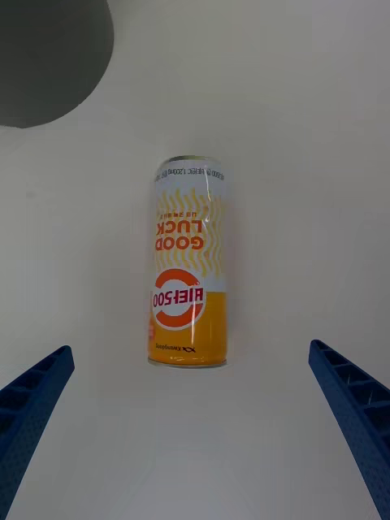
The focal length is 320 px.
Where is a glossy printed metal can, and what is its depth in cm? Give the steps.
Position in the image: (190, 262)
Edges: (187, 156), (187, 366)
Size in the image = 366 - 156 = 210 px
Real size ≈ 13.1 cm
Distance = focal length · real size / size in the image = 320 · 13.1 / 210 = 20.0 cm
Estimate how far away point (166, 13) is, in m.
0.28
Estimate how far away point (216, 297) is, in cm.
19.6
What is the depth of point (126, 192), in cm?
25.7
